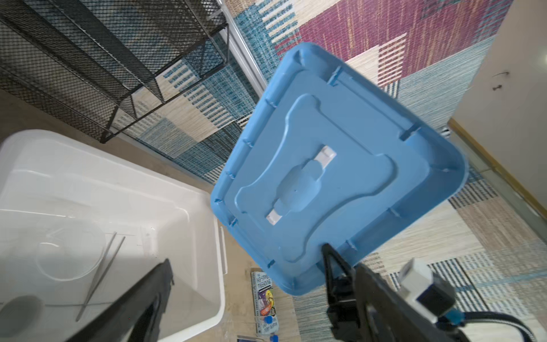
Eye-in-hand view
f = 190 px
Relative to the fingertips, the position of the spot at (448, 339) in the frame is lower.
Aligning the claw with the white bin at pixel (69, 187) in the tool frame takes 29.7 centimetres left and 7.5 centimetres down.
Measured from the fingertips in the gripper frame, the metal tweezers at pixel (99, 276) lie 29.4 centimetres left, 23.9 centimetres down and 17.0 centimetres forward.
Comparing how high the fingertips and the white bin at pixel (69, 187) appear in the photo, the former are lower.
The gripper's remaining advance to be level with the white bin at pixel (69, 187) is 19.4 centimetres.
